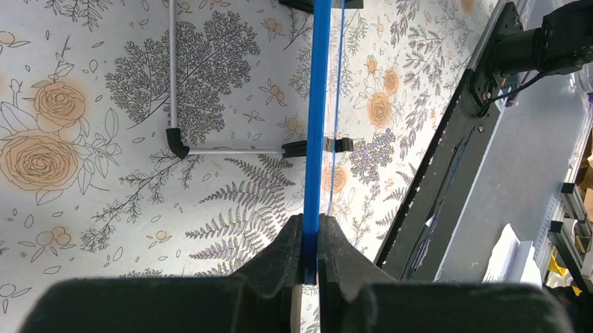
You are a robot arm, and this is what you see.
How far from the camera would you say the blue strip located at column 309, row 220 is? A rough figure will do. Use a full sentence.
The photo places the blue strip located at column 309, row 220 at a depth of 5 in.
